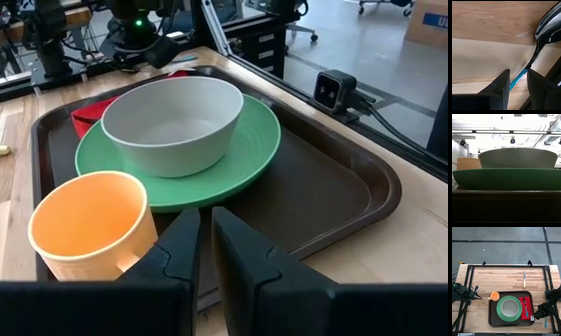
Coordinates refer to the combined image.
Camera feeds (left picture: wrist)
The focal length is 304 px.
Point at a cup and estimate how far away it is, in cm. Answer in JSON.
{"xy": [94, 224], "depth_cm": 26.5}
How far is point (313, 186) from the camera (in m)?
0.328
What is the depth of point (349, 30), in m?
3.065
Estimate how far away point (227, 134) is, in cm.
33.4
